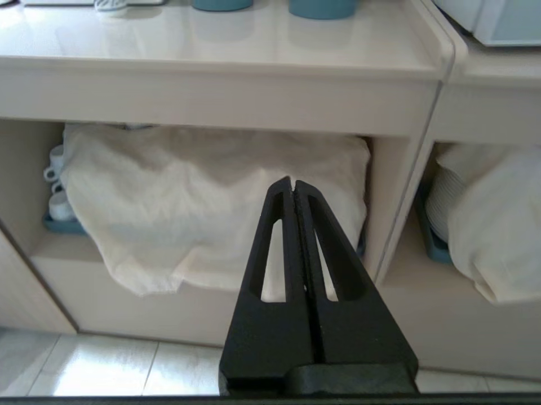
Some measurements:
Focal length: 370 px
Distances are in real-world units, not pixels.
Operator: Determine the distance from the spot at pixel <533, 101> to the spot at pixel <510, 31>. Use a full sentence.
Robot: As the crow flies, the spot at pixel <533, 101> to the spot at pixel <510, 31> is 9.7cm.
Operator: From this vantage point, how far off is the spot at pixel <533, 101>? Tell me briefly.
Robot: The spot at pixel <533, 101> is at a depth of 49.0cm.
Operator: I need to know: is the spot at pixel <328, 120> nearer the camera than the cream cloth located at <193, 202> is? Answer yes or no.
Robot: Yes
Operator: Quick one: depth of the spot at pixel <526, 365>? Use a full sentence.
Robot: In camera coordinates, the spot at pixel <526, 365> has a depth of 98.2cm.
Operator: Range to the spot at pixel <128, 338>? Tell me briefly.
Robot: The spot at pixel <128, 338> is at a depth of 112.8cm.
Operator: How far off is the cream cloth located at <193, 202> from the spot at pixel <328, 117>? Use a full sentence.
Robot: From the spot at pixel <328, 117> to the cream cloth located at <193, 202> it is 39.9cm.
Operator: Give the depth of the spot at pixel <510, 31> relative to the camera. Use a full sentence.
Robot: The estimated depth of the spot at pixel <510, 31> from the camera is 49.2cm.
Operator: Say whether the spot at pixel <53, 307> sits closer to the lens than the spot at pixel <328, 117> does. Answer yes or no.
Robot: No
